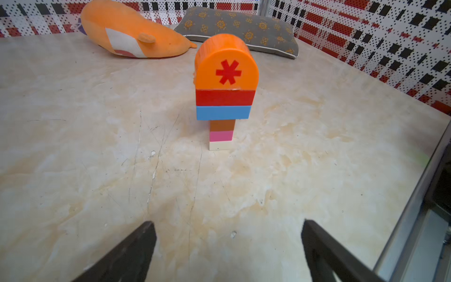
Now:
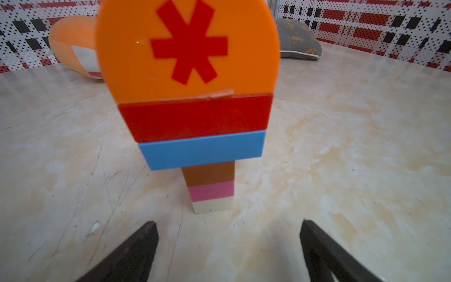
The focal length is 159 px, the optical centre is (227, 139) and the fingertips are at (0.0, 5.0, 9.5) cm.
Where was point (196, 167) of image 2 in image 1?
[217, 121]
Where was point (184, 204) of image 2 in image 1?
[202, 145]
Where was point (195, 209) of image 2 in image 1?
[210, 147]
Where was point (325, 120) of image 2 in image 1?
[288, 106]
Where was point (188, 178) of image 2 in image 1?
[211, 127]
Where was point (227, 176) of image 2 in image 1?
[230, 127]
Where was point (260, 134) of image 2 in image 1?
[249, 107]
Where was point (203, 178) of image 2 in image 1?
[219, 127]
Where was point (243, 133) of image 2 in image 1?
[242, 106]
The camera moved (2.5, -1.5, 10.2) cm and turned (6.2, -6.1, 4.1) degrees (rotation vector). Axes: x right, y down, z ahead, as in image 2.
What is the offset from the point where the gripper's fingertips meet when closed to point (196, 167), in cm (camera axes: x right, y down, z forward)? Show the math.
Match in image 1: (217, 121)
Lens distortion: small
With the camera's turn undone = (217, 121) rotated by (-6.2, 6.1, -4.1) degrees = (233, 138)
Parallax in x = 233 − 196 = 37 px
Pixels from centre = 233 − 227 = 6 px
Depth = (focal length × move right − pixels from centre × move ahead) / parallax = (159 × 2.5 − 6 × 10.2) / 37 = (397.5 − 61.2) / 37 = 336.3 / 37 = 9.1 cm
Right of the camera = (x − centre x) × depth / focal length = (196 − 227) × 9.1 / 159 = -1.8 cm
Down from the camera = (y − centre y) × depth / focal length = (167 − 139) × 9.1 / 159 = 1.6 cm
Offset = (right, down, depth) − fingertips = (-1.8, 1.6, 9.1) − (0.0, 5.0, 9.5) = (-1.8, -3.4, -0.4) cm
Between the fingers? no
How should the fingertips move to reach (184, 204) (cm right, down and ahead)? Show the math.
Match in image 1: (202, 145)
Lens distortion: small, but non-square pixels can throw off triangulation
Depth by eye ≈ 13.3 cm
Right of the camera ≈ -3.7 cm
Down from the camera ≈ 5.1 cm
Offset = (right, down, depth) − fingertips = (-3.7, 5.1, 13.3) − (0.0, 5.0, 9.5) = (-3.7, 0.1, 3.8) cm
Between the fingers? no
